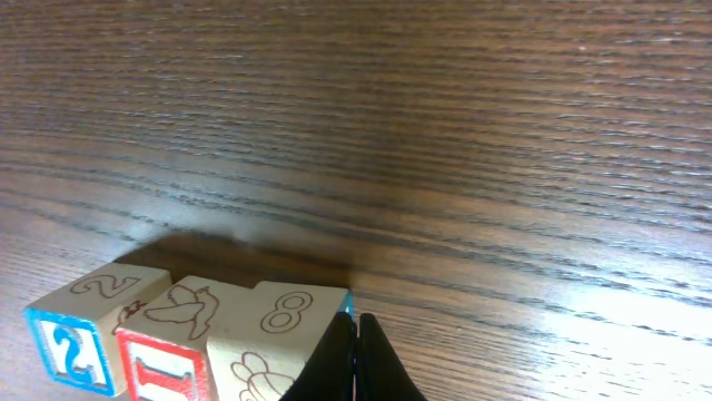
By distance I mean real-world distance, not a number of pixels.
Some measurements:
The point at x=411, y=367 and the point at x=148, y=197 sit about 0.10 m from each other.
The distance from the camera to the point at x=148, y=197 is 0.12 m.
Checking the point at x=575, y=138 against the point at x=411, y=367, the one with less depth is the point at x=575, y=138.
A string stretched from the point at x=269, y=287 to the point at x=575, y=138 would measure 0.09 m.
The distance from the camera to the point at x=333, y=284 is 0.11 m.
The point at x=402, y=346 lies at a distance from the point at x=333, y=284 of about 0.03 m.
